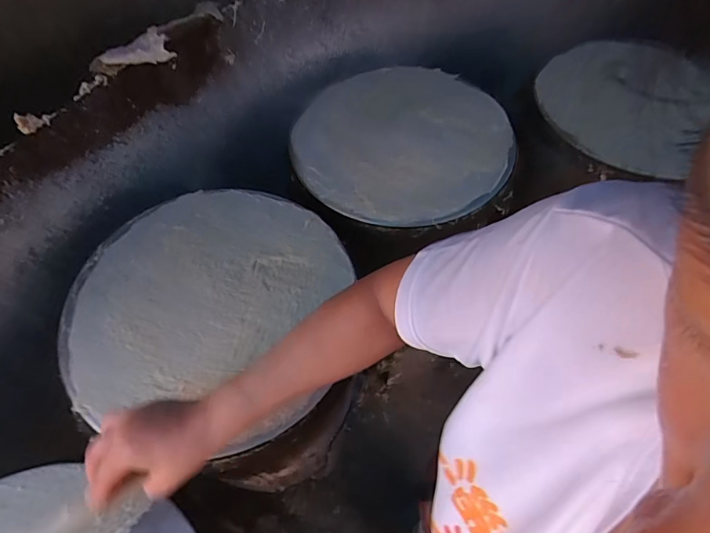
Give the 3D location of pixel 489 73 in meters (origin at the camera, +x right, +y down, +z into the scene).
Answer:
(0.377, -0.542, 1.245)

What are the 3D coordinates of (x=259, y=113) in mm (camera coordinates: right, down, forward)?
(-197, -315, 913)

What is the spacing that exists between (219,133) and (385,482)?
1.07 m

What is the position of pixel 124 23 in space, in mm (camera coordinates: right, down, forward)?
(-490, -515, 943)

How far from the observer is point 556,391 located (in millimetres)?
228

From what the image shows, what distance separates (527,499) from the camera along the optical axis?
0.25m

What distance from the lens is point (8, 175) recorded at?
57.0 cm

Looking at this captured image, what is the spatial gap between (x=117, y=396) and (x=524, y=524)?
1.507 ft

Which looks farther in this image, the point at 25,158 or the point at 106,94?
the point at 106,94

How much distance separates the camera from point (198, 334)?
0.55 m

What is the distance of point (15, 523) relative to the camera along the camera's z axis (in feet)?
1.49

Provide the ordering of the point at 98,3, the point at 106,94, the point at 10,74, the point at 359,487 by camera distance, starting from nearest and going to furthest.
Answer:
the point at 106,94 → the point at 98,3 → the point at 10,74 → the point at 359,487

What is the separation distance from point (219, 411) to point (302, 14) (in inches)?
29.85

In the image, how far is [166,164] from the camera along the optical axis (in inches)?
31.32

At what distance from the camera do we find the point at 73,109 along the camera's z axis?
613 millimetres

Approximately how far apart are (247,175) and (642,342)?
2.794 ft

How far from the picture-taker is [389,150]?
2.405ft

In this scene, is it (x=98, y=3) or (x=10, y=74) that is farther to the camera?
(x=10, y=74)

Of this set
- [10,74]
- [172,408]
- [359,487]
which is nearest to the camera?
[172,408]

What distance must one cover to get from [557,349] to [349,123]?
0.62m

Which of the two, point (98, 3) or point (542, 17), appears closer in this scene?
point (98, 3)

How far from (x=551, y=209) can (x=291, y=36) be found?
79.0 centimetres

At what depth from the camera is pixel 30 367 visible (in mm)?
731
